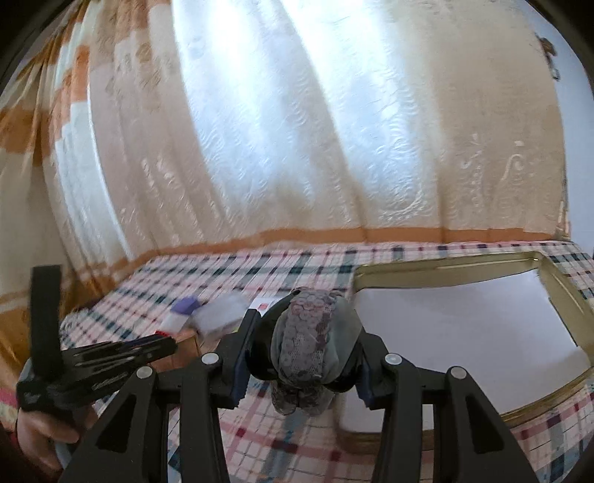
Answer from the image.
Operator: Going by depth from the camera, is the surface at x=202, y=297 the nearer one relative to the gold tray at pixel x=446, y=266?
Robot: Nope.
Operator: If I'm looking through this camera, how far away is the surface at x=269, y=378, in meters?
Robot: 0.087 m.
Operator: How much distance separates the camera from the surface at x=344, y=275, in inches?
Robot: 13.7 in.
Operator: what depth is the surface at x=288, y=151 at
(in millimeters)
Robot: 375 mm.
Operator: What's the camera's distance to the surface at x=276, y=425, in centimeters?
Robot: 15.7 cm.
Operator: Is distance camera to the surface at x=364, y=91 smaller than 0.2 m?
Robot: Nope.
